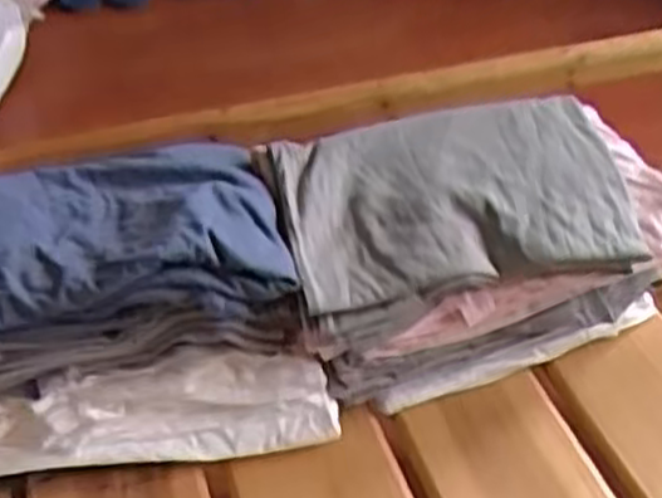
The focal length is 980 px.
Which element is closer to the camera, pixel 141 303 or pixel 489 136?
pixel 141 303

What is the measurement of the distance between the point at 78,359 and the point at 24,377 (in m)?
0.035

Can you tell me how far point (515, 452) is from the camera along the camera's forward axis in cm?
67.1

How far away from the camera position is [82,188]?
0.676m

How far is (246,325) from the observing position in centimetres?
64.4

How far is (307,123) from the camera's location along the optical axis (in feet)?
2.634

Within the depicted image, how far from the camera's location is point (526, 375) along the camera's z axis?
2.416 ft

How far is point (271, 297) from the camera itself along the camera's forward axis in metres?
0.634

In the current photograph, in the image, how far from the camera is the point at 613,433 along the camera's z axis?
688mm

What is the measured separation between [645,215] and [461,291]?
0.166 m

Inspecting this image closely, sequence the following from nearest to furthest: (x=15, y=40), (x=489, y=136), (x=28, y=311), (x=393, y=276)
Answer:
(x=28, y=311) < (x=393, y=276) < (x=489, y=136) < (x=15, y=40)

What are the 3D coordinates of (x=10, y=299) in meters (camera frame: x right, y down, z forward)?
(-0.193, 0.031, 0.591)

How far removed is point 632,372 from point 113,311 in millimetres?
388

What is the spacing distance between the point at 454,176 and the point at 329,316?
15.3 cm

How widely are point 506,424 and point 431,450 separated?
0.192 feet

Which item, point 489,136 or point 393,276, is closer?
point 393,276

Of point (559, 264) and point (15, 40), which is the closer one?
point (559, 264)

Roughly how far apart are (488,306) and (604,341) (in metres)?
0.143

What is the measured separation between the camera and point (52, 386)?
2.064 feet

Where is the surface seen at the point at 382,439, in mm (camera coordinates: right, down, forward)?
(36, 134, 689)

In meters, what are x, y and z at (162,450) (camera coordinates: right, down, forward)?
(-0.112, 0.135, 0.655)

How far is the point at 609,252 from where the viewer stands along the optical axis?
67.6cm

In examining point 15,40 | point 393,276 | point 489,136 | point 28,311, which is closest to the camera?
point 28,311
